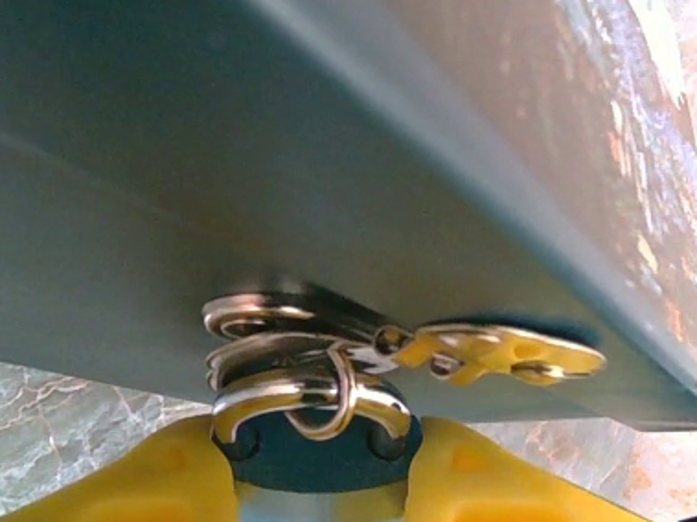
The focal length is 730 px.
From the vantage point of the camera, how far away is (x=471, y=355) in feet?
0.261

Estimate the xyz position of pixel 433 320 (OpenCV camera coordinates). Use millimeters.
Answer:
(9, 6, 76)

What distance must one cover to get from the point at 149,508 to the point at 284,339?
0.070 ft

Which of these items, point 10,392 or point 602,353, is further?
point 10,392

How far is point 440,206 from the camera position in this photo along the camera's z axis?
0.170 ft

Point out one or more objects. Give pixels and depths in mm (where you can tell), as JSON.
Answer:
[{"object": "teal padlock", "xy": [317, 506], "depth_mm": 87}, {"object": "printed tin", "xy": [100, 32]}, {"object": "hasp", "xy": [280, 313], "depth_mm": 75}]

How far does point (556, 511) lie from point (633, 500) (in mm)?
649

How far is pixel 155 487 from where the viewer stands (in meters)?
0.075

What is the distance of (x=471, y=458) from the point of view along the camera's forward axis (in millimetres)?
84

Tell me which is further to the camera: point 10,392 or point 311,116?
point 10,392

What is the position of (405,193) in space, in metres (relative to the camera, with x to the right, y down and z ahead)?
(0.004, -0.005, 0.051)

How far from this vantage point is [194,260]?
0.221ft

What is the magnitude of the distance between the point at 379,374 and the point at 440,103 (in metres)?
0.049

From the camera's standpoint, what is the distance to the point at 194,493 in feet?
0.245

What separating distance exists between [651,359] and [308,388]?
0.038m

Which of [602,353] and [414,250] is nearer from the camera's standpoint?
[414,250]

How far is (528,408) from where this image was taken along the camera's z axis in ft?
0.427

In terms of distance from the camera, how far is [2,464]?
149 millimetres
